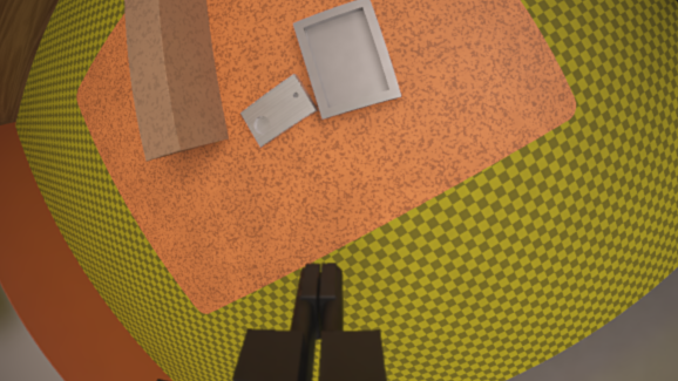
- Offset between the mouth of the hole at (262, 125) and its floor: 0.006 metres
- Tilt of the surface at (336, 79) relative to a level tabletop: 0 deg
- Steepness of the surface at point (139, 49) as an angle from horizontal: 0 deg
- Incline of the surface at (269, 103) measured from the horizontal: 0 deg
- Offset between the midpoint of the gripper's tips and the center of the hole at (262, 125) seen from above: 0.117 metres
